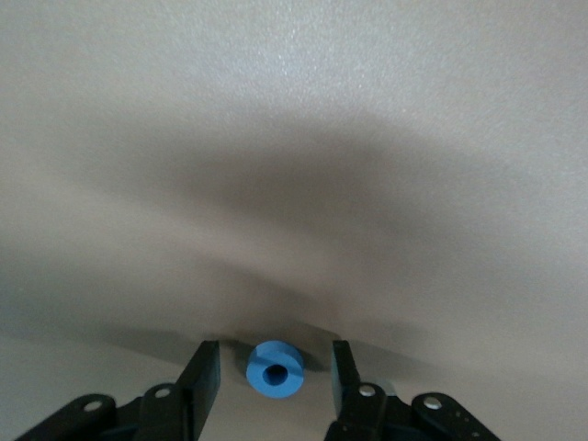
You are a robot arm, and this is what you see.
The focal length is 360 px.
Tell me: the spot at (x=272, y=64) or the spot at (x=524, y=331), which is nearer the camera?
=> The spot at (x=272, y=64)
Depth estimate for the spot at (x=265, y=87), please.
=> 0.126 metres
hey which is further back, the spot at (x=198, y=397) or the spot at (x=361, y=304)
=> The spot at (x=361, y=304)
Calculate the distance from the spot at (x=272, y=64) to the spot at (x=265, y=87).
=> 0.008 metres
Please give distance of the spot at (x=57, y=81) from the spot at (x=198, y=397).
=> 0.125 metres
